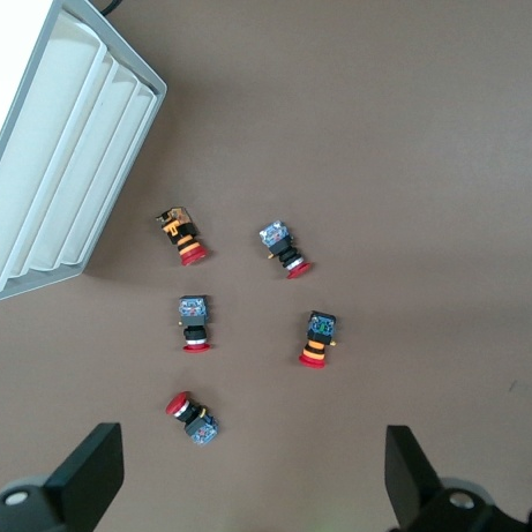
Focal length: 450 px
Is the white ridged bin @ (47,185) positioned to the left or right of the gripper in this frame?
Left for the white ridged bin @ (47,185).

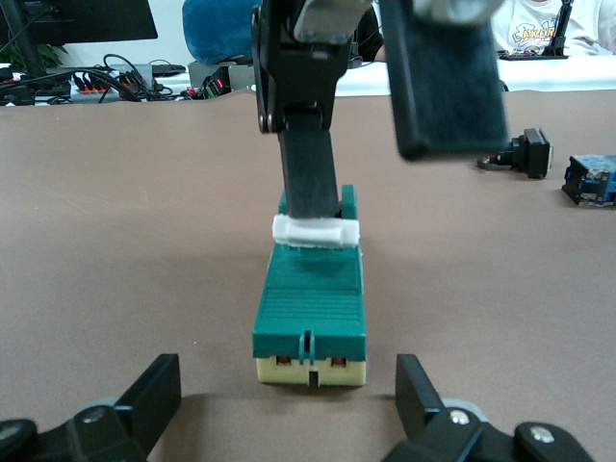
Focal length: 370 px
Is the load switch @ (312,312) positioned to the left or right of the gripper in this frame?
Right for the load switch @ (312,312).

